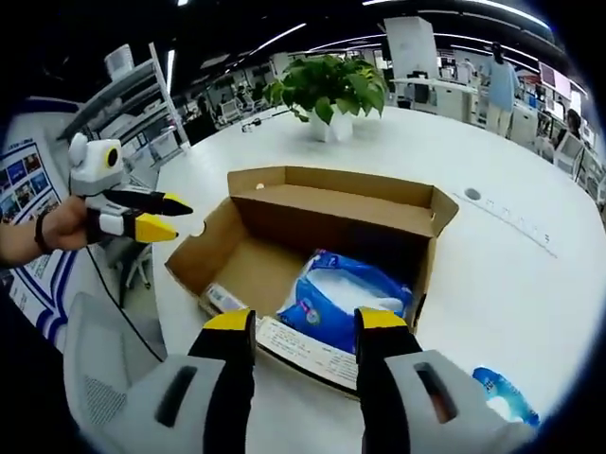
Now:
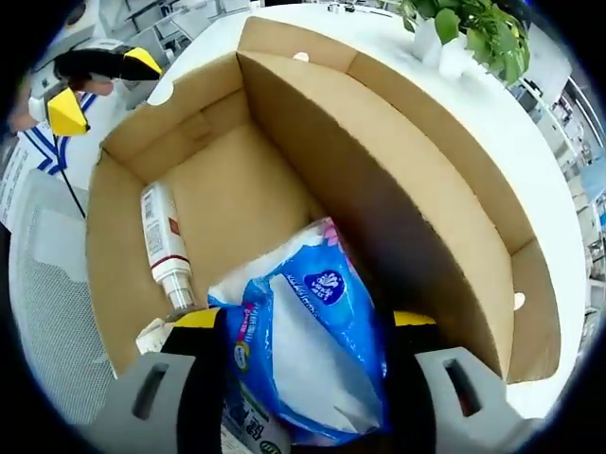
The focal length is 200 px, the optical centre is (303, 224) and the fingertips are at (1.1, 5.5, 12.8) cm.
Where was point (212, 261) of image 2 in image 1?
[269, 306]
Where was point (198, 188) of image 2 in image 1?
[240, 278]
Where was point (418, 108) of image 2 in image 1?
[331, 180]
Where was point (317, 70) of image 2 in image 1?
[272, 189]
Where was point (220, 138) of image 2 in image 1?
[236, 249]
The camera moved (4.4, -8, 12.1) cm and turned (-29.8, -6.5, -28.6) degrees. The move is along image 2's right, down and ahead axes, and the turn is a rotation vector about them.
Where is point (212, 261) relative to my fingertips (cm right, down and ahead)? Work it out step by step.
In image 1: (269, 306)
Lens distortion: small
Corrected for the turn = (269, 306) rotated by (29.8, 6.5, 28.6) degrees = (285, 182)
Parallax in y = 182 - 261 = -79 px
Pixels from centre = 182 - 224 = -42 px
Depth = (focal length * move down - pixels from centre * move ahead) / parallax = (200 * (-8) - (-42) * 12.1) / (-79) = (-1600 - (-508.2)) / (-79) = -1091.8 / (-79) = 13.8 cm
Right of the camera ≈ -6.9 cm
Down from the camera ≈ 2.8 cm
From the fingertips = (right, down, depth) - fingertips = (-6.9, 2.8, 13.8) - (1.1, 5.5, 12.8) = (-8.0, -2.7, 1.0) cm
Between the fingers? no
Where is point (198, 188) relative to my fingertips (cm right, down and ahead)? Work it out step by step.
In image 1: (240, 278)
Lens distortion: large, but it mostly cancels out here
Corrected for the turn = (240, 278) rotated by (29.8, 6.5, 28.6) degrees = (270, 144)
Parallax in x = 270 - 198 = 72 px
Pixels from centre = 270 - 303 = -33 px
Depth = (focal length * move right - pixels from centre * move ahead) / parallax = (200 * 4.4 - (-33) * 12.1) / 72 = (880 - (-399.3)) / 72 = 1279.3 / 72 = 17.8 cm
Right of the camera ≈ -10.5 cm
Down from the camera ≈ -3.6 cm
From the fingertips = (right, down, depth) - fingertips = (-10.5, -3.6, 17.8) - (1.1, 5.5, 12.8) = (-11.6, -9.1, 5.0) cm
Between the fingers? no
